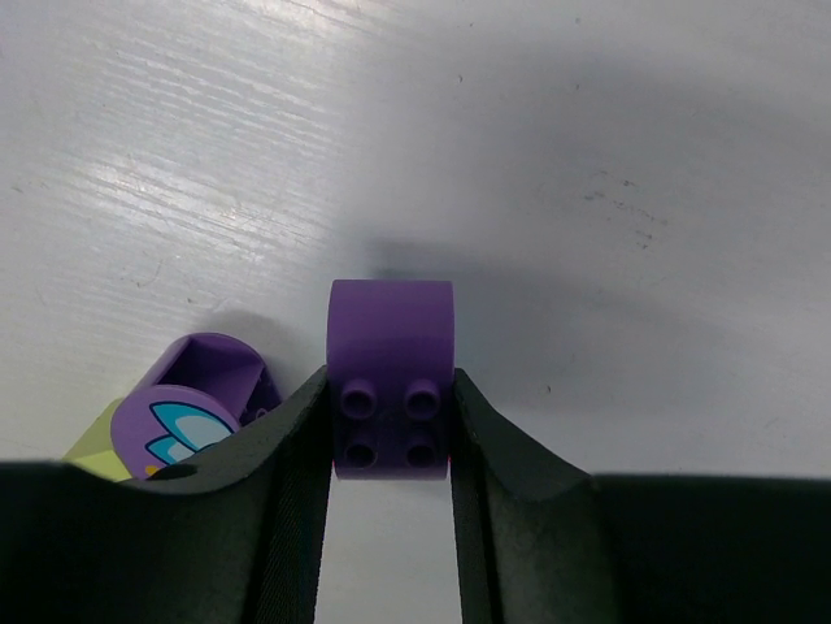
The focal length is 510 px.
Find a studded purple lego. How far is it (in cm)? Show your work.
Location: (390, 358)
Endpoints: (390, 281), (390, 479)
Apparent size = 479 - 281 = 198 px
Actual size: about 5.0 cm
Distance from the camera = focal length * actual size / apparent size = 510 * 5.0 / 198 = 12.9 cm
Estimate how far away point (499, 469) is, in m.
0.078
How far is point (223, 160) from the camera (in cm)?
13.9
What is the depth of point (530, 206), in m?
0.145
